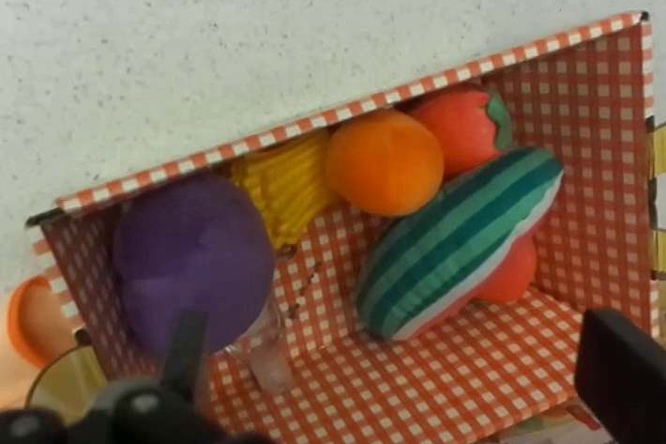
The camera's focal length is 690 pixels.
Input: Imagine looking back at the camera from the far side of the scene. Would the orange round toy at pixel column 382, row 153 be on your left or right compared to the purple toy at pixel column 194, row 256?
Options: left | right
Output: left
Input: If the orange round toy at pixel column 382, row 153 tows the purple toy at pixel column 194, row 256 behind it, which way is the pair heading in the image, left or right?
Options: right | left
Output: right
